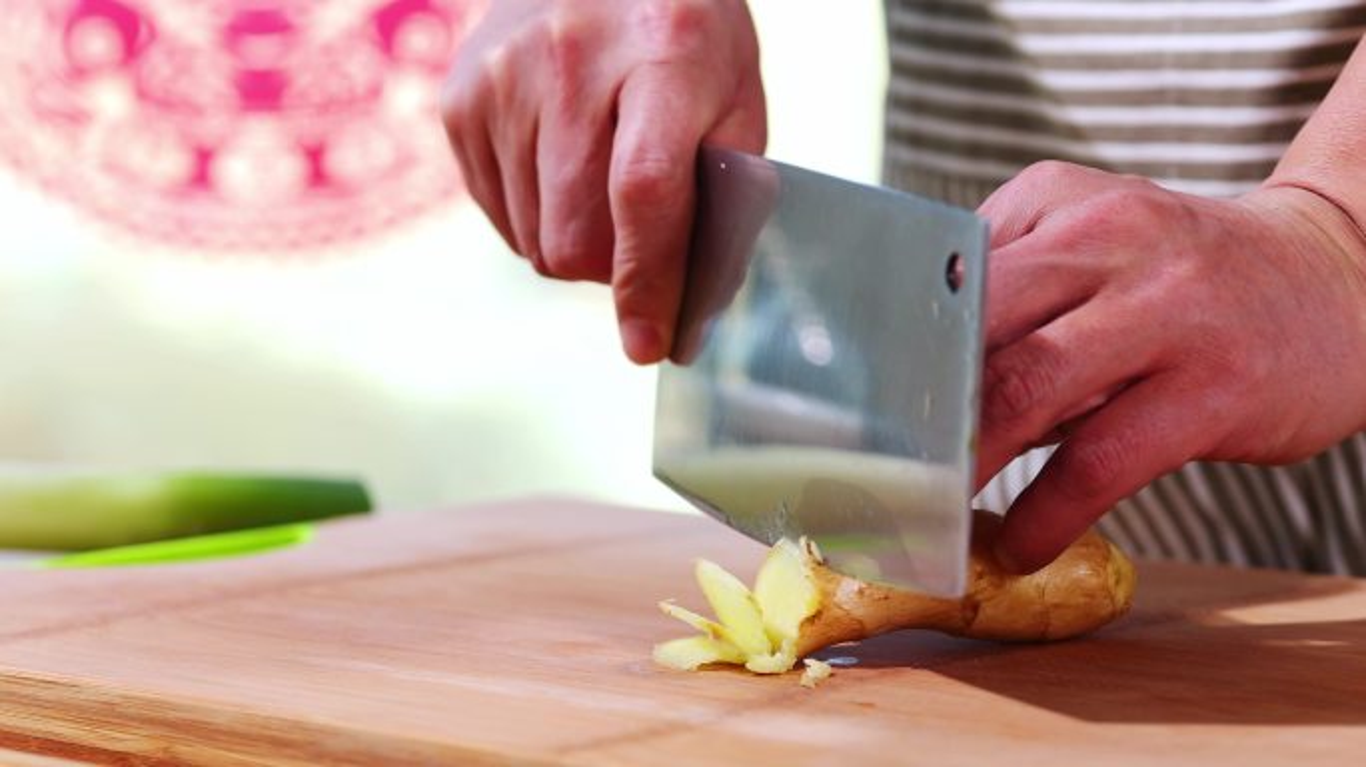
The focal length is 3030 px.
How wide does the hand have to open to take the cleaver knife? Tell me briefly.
About 10.1cm.
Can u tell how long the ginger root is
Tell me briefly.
around 11.3cm
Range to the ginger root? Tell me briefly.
70.7cm from the camera.
